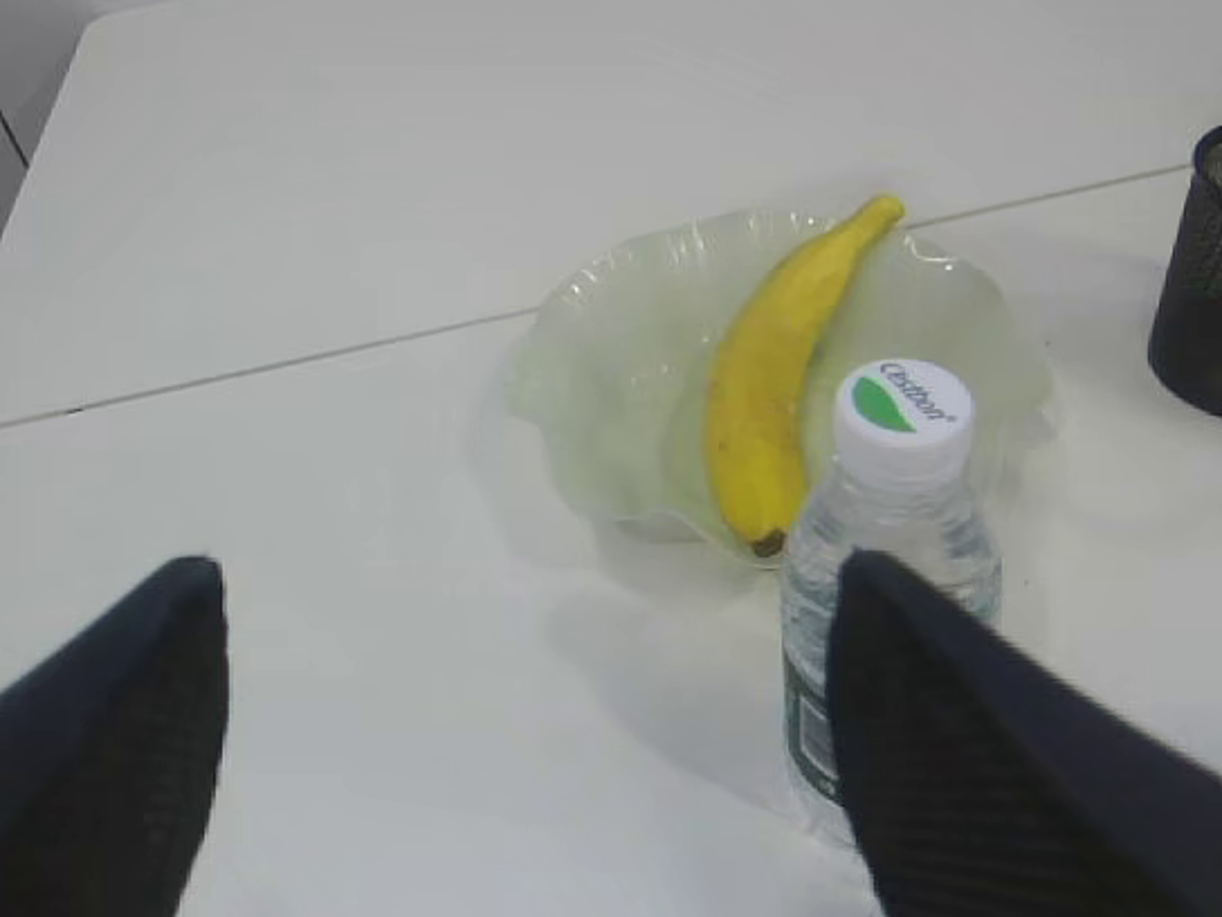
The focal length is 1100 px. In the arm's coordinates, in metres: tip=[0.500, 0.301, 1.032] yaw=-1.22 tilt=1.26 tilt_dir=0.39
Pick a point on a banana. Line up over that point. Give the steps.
Banana: at (760, 365)
Spot straight below the gripper: below the image
Error right in the image ≈ 0.079 m
Error up in the image ≈ 0.288 m
Image right, in the arm's axes = (cos(yaw), sin(yaw)) = (cos(-1.22), sin(-1.22)) = (0.344, -0.939)
Image up, in the arm's axes = (-sin(yaw), cos(yaw)) = (0.939, 0.344)
Move = error right × image right + error up × image up = 0.079 × (0.344, -0.939) + 0.288 × (0.939, 0.344) = (0.298, 0.025) m
Target = tip + move = (0.500, 0.301) + (0.298, 0.025) = (0.798, 0.326) m
Distance to move = √(0.298² + 0.025²) = 0.299 m
Lined up to begin with (within 0.02 m)? 0.299 ≥ 0.02, so no
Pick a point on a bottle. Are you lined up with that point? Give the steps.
Bottle: at (895, 495)
Spot straight below the gripper: below the image
Error right in the image ≈ 0.079 m
Error up in the image ≈ 0.112 m
Image right, in the arm's axes = (cos(yaw), sin(yaw)) = (cos(-1.22), sin(-1.22)) = (0.344, -0.939)
Image up, in the arm's axes = (-sin(yaw), cos(yaw)) = (0.939, 0.344)
Move = error right × image right + error up × image up = 0.079 × (0.344, -0.939) + 0.112 × (0.939, 0.344) = (0.132, -0.036) m
Target = tip + move = (0.500, 0.301) + (0.132, -0.036) = (0.632, 0.265) m
Distance to move = √(0.132² + (-0.036)²) = 0.137 m
Lined up (within 0.02 m)? 0.137 ≥ 0.02, so no
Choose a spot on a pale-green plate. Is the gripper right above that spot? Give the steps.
Pale-green plate: at (609, 367)
Spot straight below the gripper: below the image
Error right in the image ≈ 0.015 m
Error up in the image ≈ 0.327 m
Image right, in the arm's axes = (cos(yaw), sin(yaw)) = (cos(-1.22), sin(-1.22)) = (0.344, -0.939)
Image up, in the arm's axes = (-sin(yaw), cos(yaw)) = (0.939, 0.344)
Move = error right × image right + error up × image up = 0.015 × (0.344, -0.939) + 0.327 × (0.939, 0.344) = (0.312, 0.098) m
Target = tip + move = (0.500, 0.301) + (0.312, 0.098) = (0.812, 0.399) m
Distance to move = √(0.312² + 0.098²) = 0.327 m
Lined up (within 0.02 m)? 0.327 ≥ 0.02, so no
